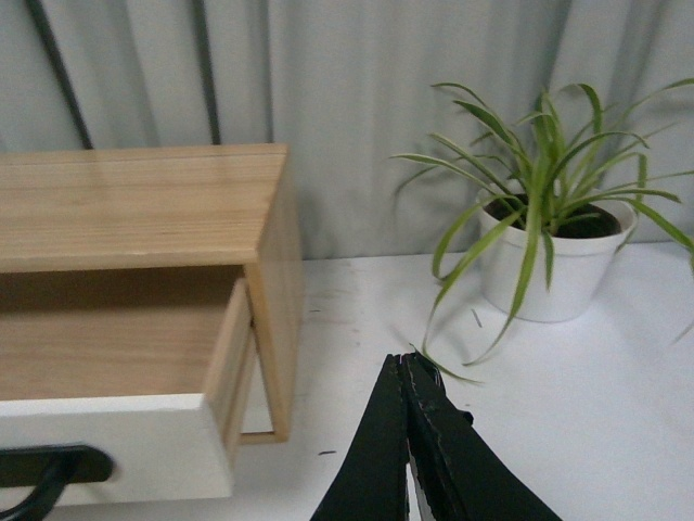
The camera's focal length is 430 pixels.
Operator: Let me know the depth of the drawer located at 120,445.
Robot: roughly 0.210 m
Operator: At what distance from the camera does the surface at 294,492 appear?
Robot: roughly 0.370 m
Operator: what depth is the surface at 629,343 at
Robot: roughly 0.521 m
Operator: Determine whether the surface at 562,269 is positioned at a distance of less than 0.26 m from the camera. Yes or no?
Robot: no
Operator: the surface at 133,386 vs the surface at 490,189, which is further away
Robot: the surface at 490,189
